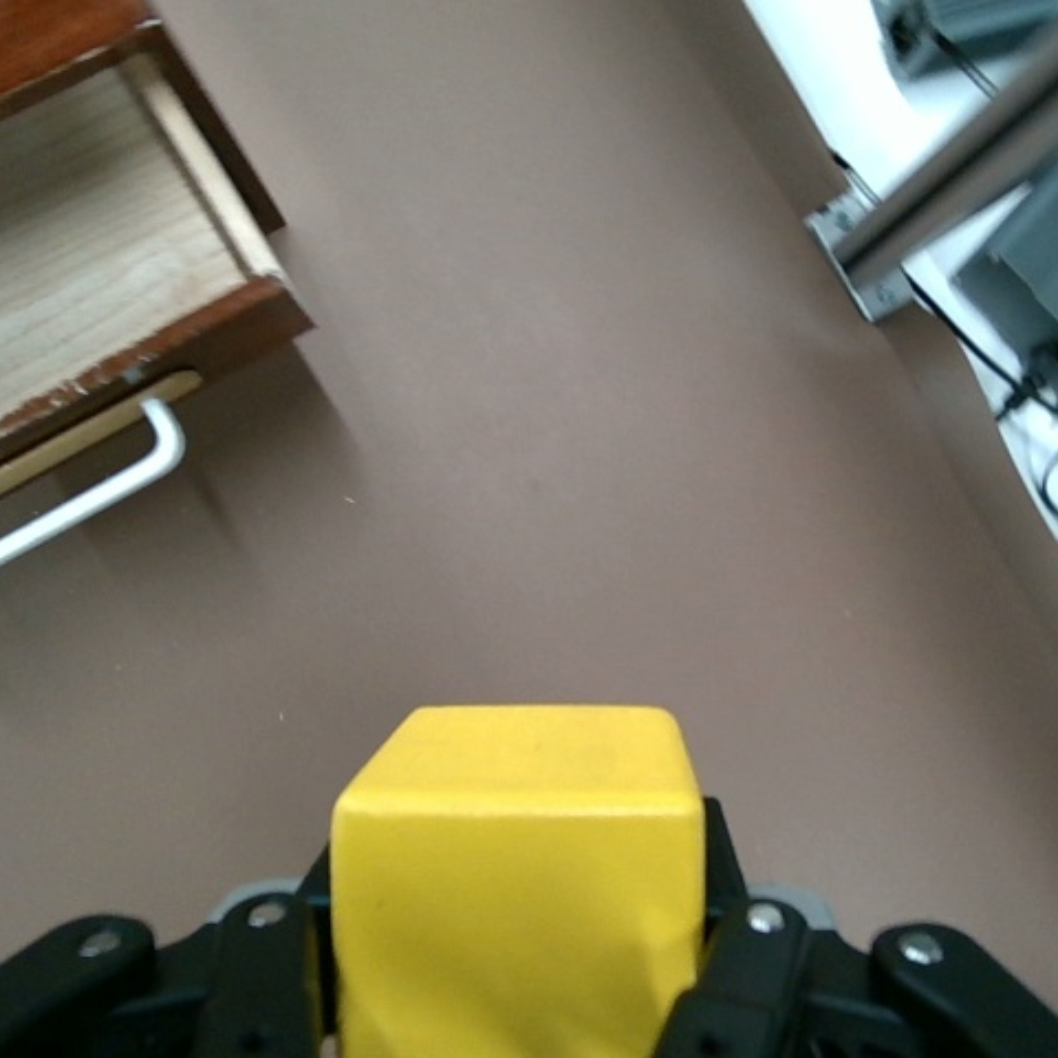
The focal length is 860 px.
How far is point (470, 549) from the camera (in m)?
0.560
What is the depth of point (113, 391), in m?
0.367
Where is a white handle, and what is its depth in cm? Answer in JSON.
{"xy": [166, 452], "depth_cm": 41.3}
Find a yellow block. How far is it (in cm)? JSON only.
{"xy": [519, 843], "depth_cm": 11.2}
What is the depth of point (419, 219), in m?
0.565
